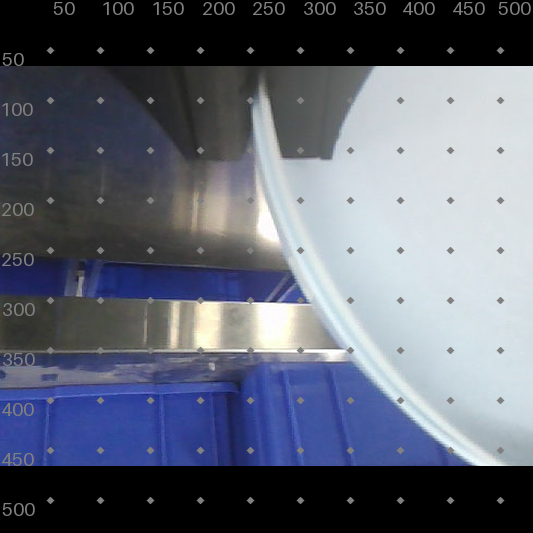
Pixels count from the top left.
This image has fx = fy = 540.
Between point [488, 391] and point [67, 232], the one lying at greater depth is point [67, 232].
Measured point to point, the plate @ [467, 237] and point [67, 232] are 43.2 cm apart.
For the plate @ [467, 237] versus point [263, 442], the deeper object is point [263, 442].
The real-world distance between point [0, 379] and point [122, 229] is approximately 22.5 cm.
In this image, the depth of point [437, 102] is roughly 15.9 cm.
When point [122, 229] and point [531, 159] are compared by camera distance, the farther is point [122, 229].
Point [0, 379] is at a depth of 58.0 cm.
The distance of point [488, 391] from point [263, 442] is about 53.9 cm.
